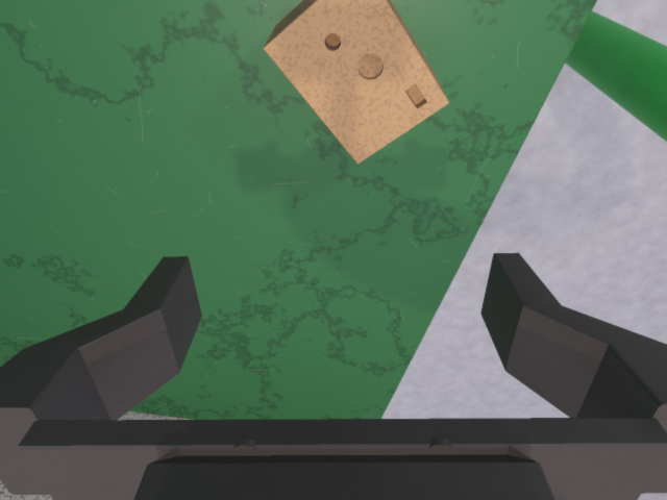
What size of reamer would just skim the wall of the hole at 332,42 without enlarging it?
0.4 inches
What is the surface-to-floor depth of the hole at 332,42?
0.4 inches
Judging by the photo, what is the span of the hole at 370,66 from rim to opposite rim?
0.6 inches
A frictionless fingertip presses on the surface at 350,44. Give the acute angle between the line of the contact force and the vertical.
0°
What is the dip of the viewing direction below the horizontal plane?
51°
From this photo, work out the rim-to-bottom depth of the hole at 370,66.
0.2 inches
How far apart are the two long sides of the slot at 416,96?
0.3 inches
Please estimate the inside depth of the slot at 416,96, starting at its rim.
0.3 inches
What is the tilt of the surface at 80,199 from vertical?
90°
